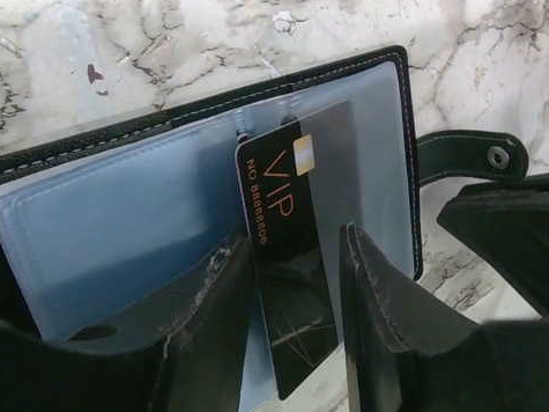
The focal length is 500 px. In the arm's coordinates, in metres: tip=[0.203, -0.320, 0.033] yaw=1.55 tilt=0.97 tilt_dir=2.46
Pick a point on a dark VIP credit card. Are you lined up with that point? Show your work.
Dark VIP credit card: pixel (276, 161)
Going straight down, the gripper lands at: (289, 234)
Gap right in the picture ~ -0.005 m
Gap up in the picture ~ 0.023 m
Picture right, in the arm's axes = (cos(yaw), sin(yaw)) = (cos(1.55), sin(1.55)) = (0.021, 1.000)
Picture up, in the arm's axes = (-sin(yaw), cos(yaw)) = (-1.000, 0.021)
Move = gap right * picture right + gap up * picture up = -0.005 * (0.021, 1.000) + 0.023 * (-1.000, 0.021) = (-0.023, -0.005) m
Goal = tip + move = (0.203, -0.320) + (-0.023, -0.005) = (0.180, -0.325) m
Length of the move = sqrt((-0.023)**2 + (-0.005)**2) = 0.024 m
Lined up (within 0.02 m)? 0.024 >= 0.02, so no
